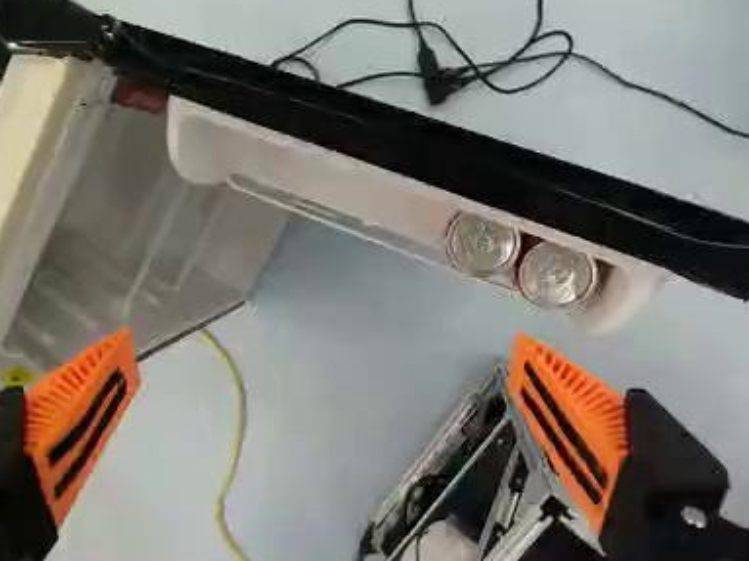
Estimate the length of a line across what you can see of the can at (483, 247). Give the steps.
Physical span ≈ 5.1 cm
Endpoints: (447, 235), (512, 257)
Span in the image = √((512 - 447)² + (257 - 235)²) = 69 px
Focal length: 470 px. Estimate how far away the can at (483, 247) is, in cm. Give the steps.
Depth = focal length × physical span / span in the image = 470 × 5.1 / 69 = 34.7 cm
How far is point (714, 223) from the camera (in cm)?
26.0
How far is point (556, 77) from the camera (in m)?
0.997
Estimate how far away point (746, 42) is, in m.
0.912
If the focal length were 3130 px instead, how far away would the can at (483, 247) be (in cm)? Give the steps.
Depth = focal length × physical span / span in the image = 3130 × 5.1 / 69 = 231.3 cm
